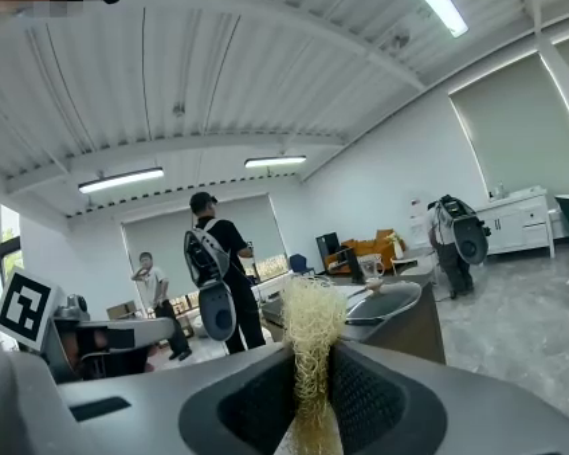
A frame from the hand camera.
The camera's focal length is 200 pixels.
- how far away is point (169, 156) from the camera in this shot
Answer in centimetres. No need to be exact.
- 299 centimetres
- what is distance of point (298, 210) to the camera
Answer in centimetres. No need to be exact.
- 545 centimetres
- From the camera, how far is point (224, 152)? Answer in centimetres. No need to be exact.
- 345 centimetres
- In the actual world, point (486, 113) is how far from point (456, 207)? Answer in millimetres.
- 1830 millimetres
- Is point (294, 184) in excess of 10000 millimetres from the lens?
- no
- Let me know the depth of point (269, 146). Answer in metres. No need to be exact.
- 3.31 metres
